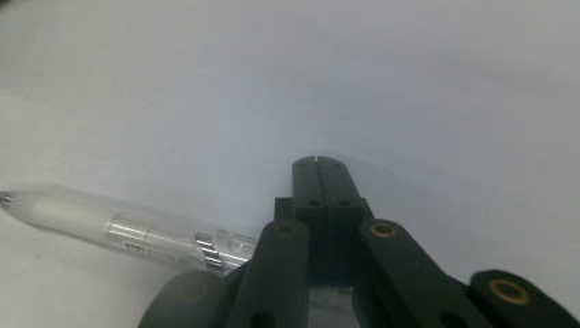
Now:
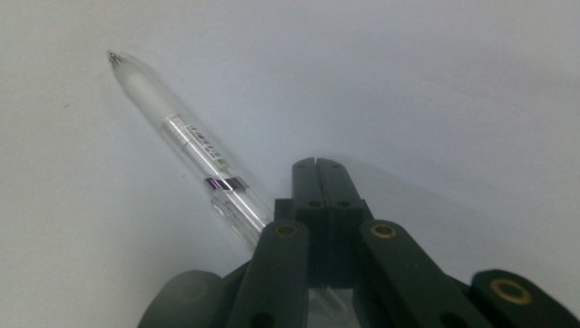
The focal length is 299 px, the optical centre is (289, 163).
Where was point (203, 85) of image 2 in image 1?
[86, 252]
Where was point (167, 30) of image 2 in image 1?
[49, 172]
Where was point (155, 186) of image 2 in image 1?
out of view
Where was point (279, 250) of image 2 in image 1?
on the gripper
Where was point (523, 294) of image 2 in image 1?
on the gripper
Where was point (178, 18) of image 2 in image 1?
[64, 154]
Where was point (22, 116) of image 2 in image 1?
out of view
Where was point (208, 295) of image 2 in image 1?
on the gripper
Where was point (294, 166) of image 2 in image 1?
moved
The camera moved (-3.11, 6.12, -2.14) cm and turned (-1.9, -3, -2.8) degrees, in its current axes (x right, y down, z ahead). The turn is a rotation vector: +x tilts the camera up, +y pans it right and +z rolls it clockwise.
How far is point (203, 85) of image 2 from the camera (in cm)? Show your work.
Match in image 1: (86, 252)
Lens distortion: small
With the camera's turn undone = (86, 252) rotated by (1.9, 3, 2.8) degrees = (106, 229)
Shift in y = 229 - 85 = 144 px
Pixels from centre = 229 - 163 = 66 px
Depth = (focal length * move down - pixels from centre * move ahead) / shift = (299 * 6.12 - 66 * (-2.14)) / 144 = (1829.88 - (-141.24)) / 144 = 1971.12 / 144 = 13.7 cm
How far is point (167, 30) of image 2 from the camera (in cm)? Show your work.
Match in image 1: (49, 172)
Lens distortion: small
With the camera's turn undone = (49, 172) rotated by (1.9, 3, 2.8) degrees = (74, 151)
Shift in y = 151 - 30 = 121 px
Pixels from centre = 151 - 163 = -12 px
Depth = (focal length * move down - pixels from centre * move ahead) / shift = (299 * 6.12 - (-12) * (-2.14)) / 121 = (1829.88 - 25.68) / 121 = 1804.2 / 121 = 14.9 cm
